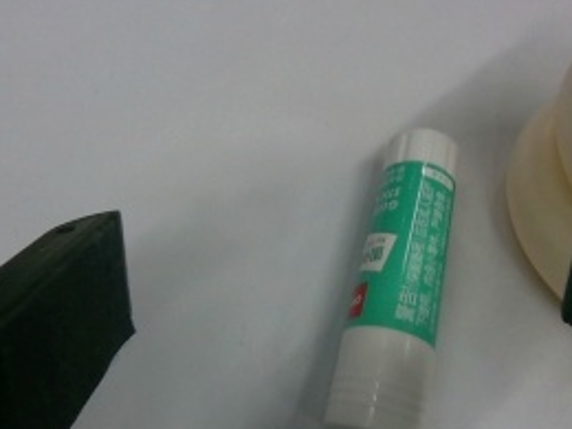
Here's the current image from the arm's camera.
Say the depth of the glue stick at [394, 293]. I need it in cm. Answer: 13 cm
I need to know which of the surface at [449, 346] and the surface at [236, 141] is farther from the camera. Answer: the surface at [236, 141]
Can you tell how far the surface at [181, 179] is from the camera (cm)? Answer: 17 cm
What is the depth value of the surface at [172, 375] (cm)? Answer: 14 cm
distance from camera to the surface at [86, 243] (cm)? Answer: 8 cm
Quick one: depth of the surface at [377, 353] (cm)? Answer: 12 cm
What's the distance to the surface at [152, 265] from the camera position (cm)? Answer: 15 cm
